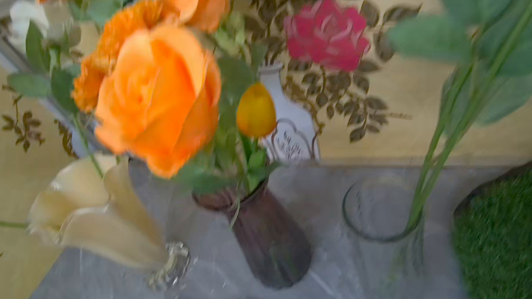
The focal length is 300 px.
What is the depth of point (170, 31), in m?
0.147
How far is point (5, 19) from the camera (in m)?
0.590
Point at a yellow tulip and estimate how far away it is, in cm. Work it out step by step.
Pixel: (256, 108)
Endpoints: (236, 112), (275, 108)
Span in the image = sqrt((275 - 236)^2 + (112 - 108)^2) = 39 px
Physical span: about 3.2 cm
Depth = focal length * physical span / span in the image = 300 * 3.2 / 39 = 24.6 cm
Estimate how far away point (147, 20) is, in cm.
24.0
